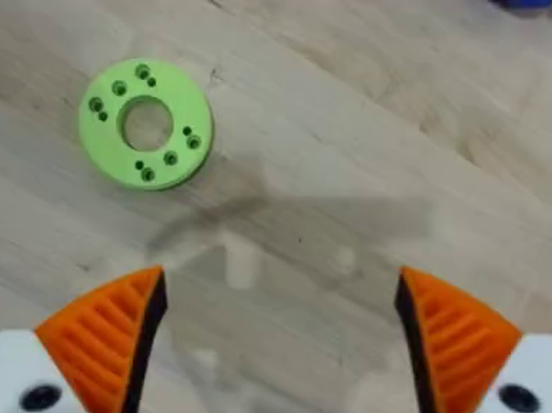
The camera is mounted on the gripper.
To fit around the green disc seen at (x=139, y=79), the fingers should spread 88 mm.
